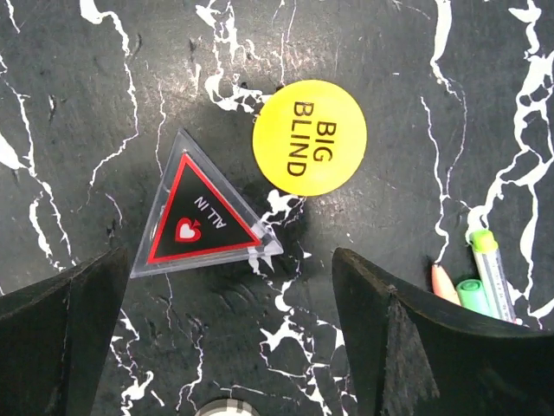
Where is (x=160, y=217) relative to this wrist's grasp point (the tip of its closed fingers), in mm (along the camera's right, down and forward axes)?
(-34, -15, 21)

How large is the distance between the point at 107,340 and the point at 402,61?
0.163 meters

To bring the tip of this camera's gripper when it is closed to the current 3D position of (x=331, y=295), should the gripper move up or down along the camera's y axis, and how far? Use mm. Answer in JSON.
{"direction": "down", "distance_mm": 25}

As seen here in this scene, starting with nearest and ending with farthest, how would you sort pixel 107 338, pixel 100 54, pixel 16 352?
pixel 16 352
pixel 107 338
pixel 100 54

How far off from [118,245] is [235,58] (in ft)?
0.329

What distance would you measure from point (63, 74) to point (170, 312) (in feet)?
0.393

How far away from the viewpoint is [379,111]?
17.2cm

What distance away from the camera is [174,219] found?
164 millimetres

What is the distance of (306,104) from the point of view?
16.2 centimetres

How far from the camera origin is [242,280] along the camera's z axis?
0.184 metres

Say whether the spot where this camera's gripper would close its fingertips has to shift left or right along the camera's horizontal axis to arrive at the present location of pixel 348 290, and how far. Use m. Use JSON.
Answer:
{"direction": "right", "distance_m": 0.043}

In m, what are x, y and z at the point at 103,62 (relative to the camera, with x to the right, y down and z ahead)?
(-0.073, -0.061, 0.153)

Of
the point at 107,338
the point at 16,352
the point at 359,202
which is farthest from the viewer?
the point at 359,202

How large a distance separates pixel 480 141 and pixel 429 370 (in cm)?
14.0

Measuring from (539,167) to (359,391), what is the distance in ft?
0.471

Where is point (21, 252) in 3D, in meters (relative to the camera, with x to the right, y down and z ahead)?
(-0.122, 0.021, 0.168)

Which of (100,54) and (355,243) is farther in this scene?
(355,243)

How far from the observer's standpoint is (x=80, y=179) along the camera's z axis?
6.43 inches

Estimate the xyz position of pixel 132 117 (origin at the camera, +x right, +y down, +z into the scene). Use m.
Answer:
(-0.063, -0.039, 0.160)

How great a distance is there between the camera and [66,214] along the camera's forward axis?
0.546 feet

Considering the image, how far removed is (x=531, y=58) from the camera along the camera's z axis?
174 mm

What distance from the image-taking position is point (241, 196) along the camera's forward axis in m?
0.174

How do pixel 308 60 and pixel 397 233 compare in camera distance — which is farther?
pixel 397 233

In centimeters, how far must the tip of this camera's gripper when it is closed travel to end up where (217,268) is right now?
3.6

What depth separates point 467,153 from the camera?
0.182 meters

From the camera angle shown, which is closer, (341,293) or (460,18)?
(341,293)

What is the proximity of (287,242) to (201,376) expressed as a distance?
87 millimetres
